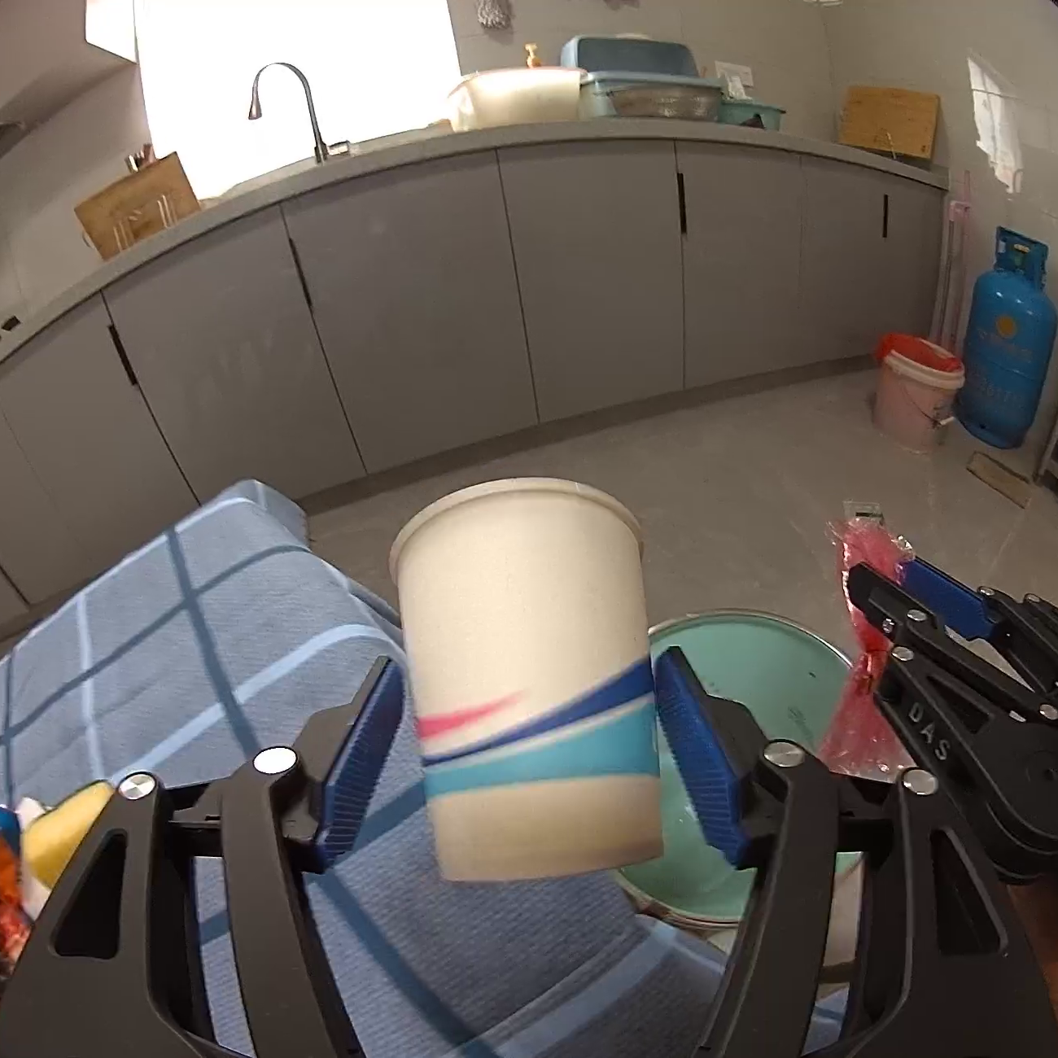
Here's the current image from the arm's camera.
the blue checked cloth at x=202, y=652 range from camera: 24.7 centimeters
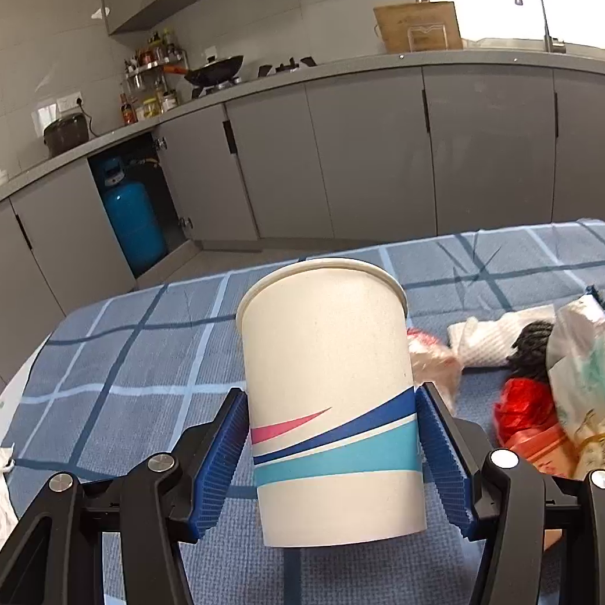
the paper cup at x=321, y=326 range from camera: 10.7 centimeters
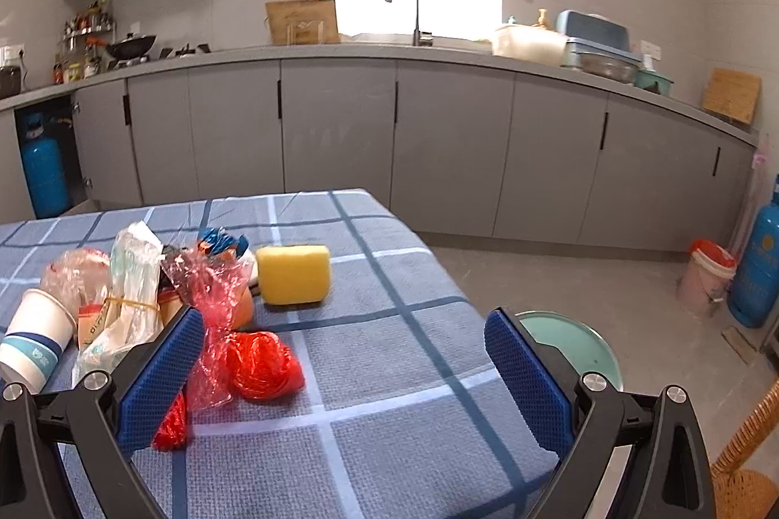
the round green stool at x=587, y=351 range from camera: 39.3 centimeters
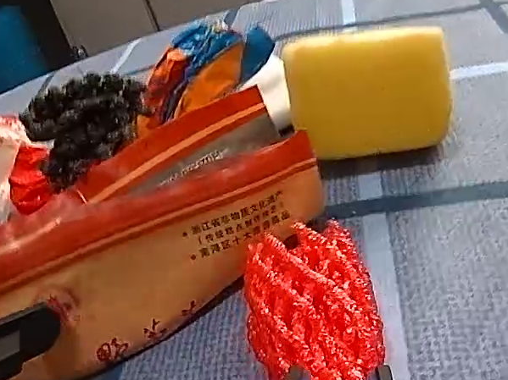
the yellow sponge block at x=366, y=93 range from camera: 20.9 centimeters
